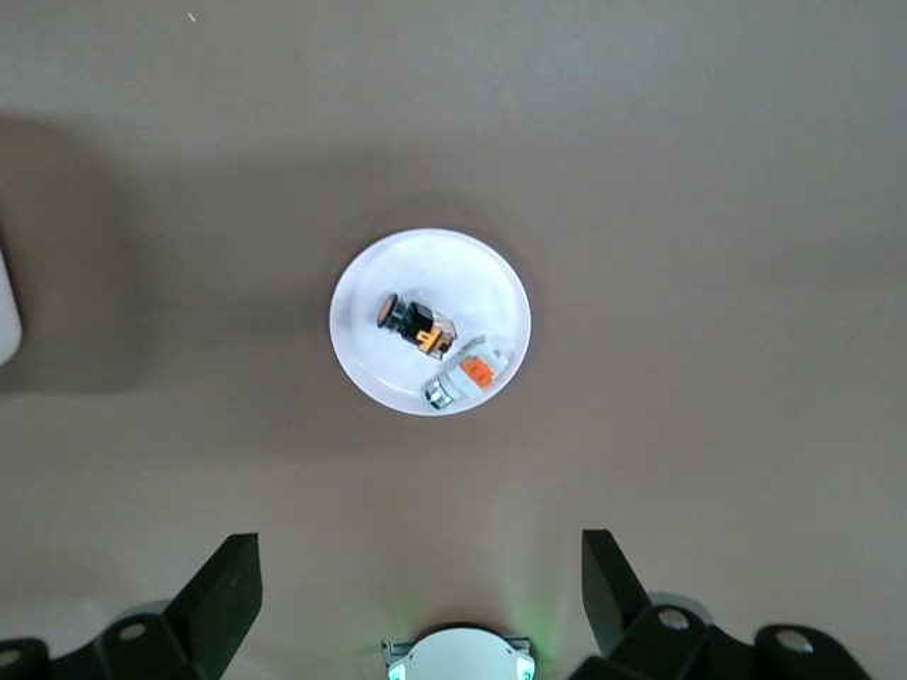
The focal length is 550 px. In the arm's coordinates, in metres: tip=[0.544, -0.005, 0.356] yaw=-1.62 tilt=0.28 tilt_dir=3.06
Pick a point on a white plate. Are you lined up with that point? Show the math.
White plate: at (445, 269)
Where the gripper would land: (443, 256)
Error right in the image ≈ 0.002 m
Error up in the image ≈ -0.013 m
Image right, in the arm's axes = (cos(yaw), sin(yaw)) = (cos(-1.62), sin(-1.62)) = (-0.049, -0.999)
Image up, in the arm's axes = (-sin(yaw), cos(yaw)) = (0.999, -0.049)
Move = error right × image right + error up × image up = 0.002 × (-0.049, -0.999) + (-0.013) × (0.999, -0.049) = (-0.013, -0.001) m
New position = tip + move = (0.544, -0.005) + (-0.013, -0.001) = (0.531, -0.006) m
Length of the move = √((-0.013)² + (-0.001)²) = 0.013 m
Lined up (within 0.02 m)? 0.013 < 0.02, so yes
